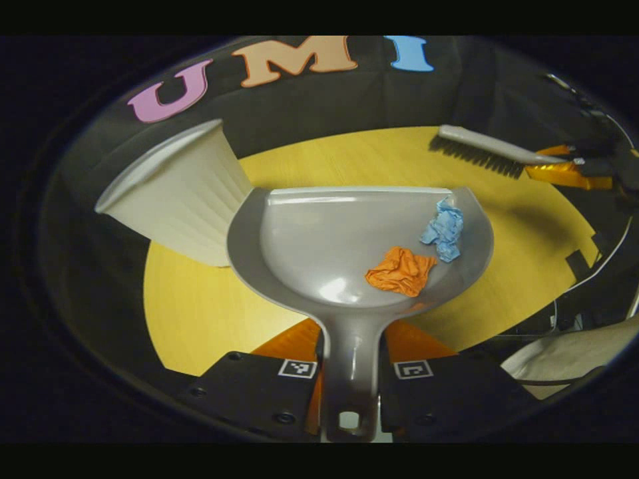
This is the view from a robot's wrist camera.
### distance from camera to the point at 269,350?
89 millimeters

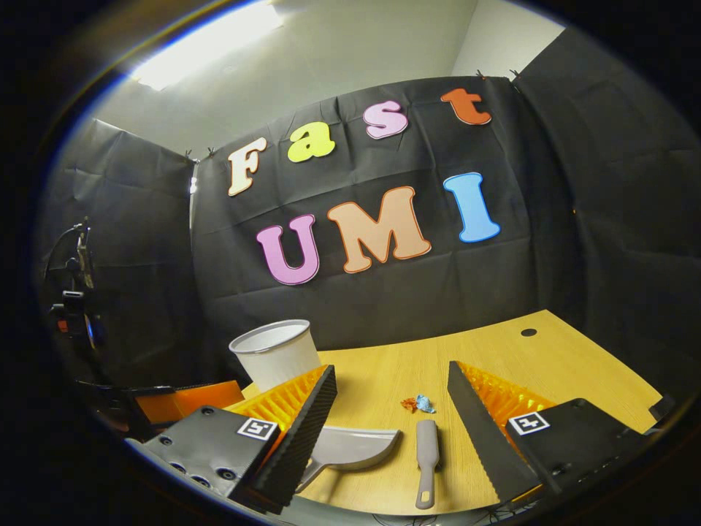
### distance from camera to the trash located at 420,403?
386 millimeters

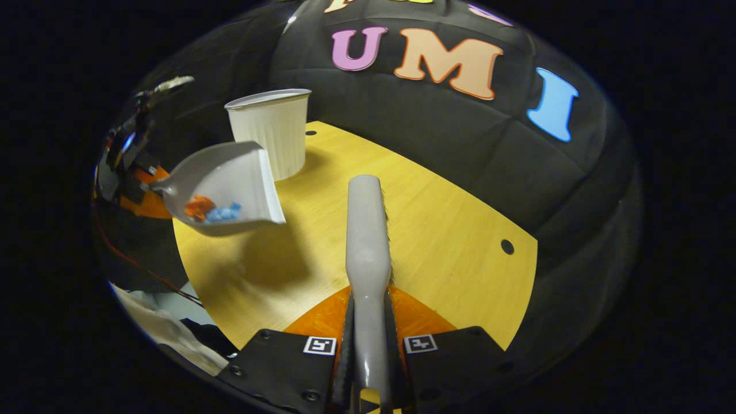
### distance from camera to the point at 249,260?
235 millimeters

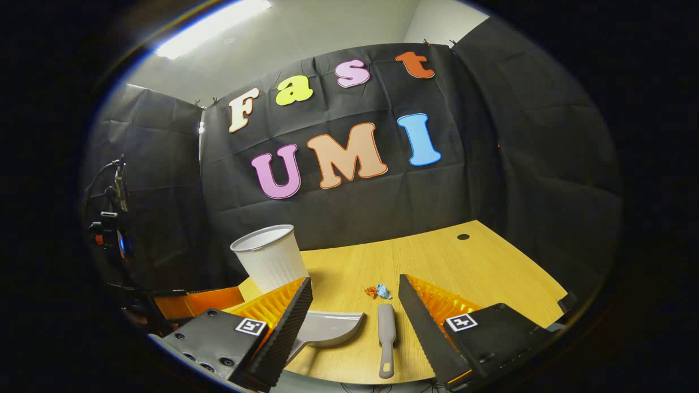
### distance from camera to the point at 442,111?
757 millimeters

